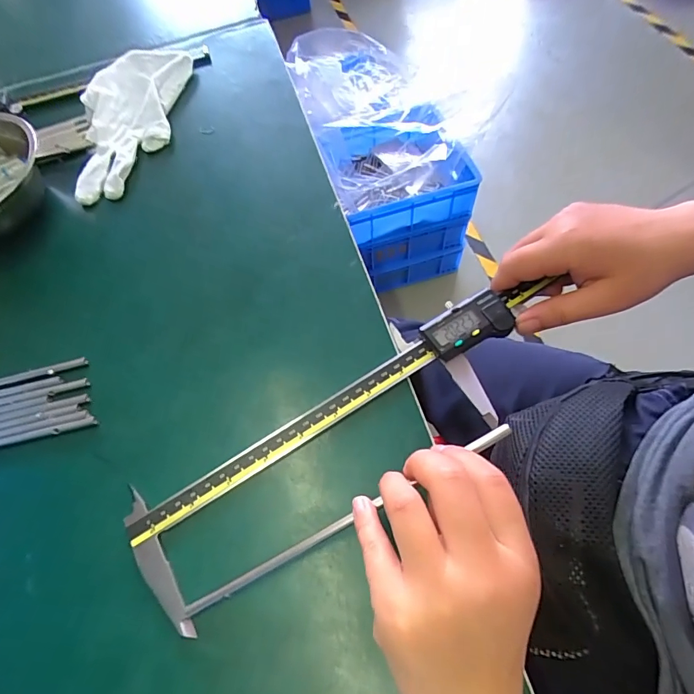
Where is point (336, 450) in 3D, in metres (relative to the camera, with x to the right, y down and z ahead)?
(-0.006, 0.065, 0.271)

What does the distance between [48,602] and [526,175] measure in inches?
56.31

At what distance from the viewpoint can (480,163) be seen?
1.21 meters

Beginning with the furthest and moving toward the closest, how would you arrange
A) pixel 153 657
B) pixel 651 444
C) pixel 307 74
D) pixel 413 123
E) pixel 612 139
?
pixel 612 139 > pixel 307 74 > pixel 413 123 > pixel 651 444 > pixel 153 657

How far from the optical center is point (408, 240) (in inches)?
39.49

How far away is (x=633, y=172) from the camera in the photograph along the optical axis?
130.8 cm

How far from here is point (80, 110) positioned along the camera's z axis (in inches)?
16.32

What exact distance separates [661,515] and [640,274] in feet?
0.54

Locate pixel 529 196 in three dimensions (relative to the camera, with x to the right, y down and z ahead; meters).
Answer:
(0.568, -0.467, 1.341)

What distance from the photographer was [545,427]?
0.35m

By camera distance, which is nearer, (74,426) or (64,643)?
(64,643)

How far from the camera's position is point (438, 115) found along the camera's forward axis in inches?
38.12

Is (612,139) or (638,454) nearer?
(638,454)

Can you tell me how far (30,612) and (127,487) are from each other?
3.25 inches

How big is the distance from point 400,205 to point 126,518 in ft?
2.59

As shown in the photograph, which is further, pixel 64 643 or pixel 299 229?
pixel 299 229

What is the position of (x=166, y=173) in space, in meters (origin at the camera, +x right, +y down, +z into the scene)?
(-0.165, -0.158, 0.393)

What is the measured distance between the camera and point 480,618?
16.4cm

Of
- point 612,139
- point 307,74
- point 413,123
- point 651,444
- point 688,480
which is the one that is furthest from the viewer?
point 612,139

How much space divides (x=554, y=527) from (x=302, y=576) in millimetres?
184

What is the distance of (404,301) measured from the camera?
119.9 cm

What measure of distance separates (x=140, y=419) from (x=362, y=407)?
0.487 ft

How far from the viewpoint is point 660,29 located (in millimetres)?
1320
